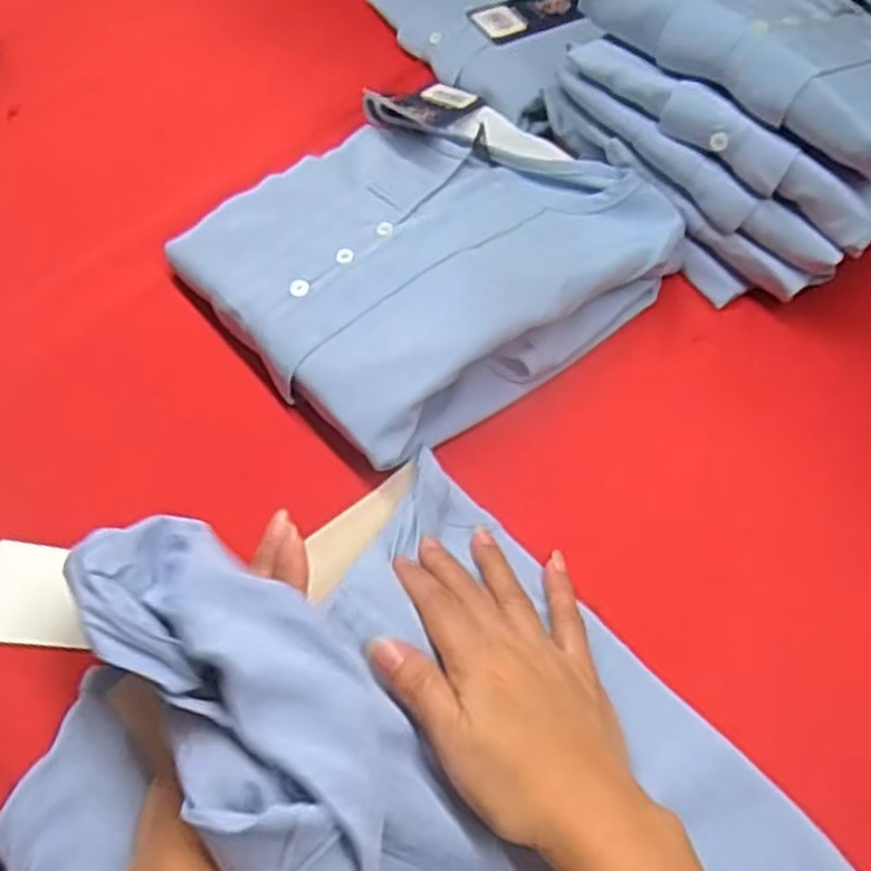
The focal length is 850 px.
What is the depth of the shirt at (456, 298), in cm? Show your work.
Edges: (287, 398), (631, 171)
Real span ≈ 26.4 cm
Span in the image = √((631 − 287)² + (398 − 171)²) = 412 px
Distance = focal length × real span / span in the image = 850 × 26.4 / 412 = 54.5 cm
